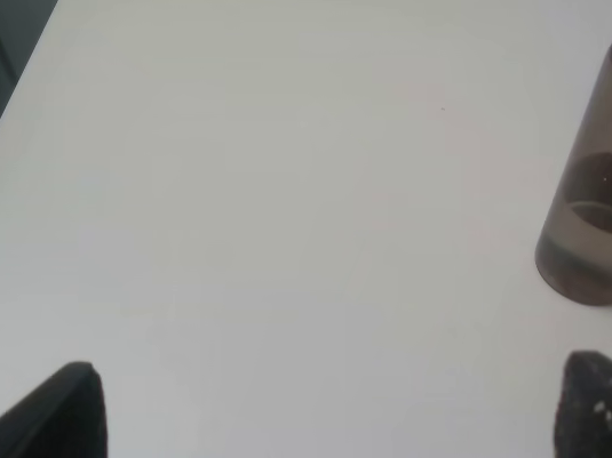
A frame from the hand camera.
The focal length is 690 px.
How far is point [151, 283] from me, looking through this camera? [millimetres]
About 431 mm
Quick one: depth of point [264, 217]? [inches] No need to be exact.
About 18 in
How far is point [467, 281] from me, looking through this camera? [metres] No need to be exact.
About 0.43 m
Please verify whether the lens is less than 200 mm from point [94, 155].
No
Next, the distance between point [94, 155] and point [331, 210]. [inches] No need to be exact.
About 7 in
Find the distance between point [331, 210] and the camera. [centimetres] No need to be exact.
About 47 cm
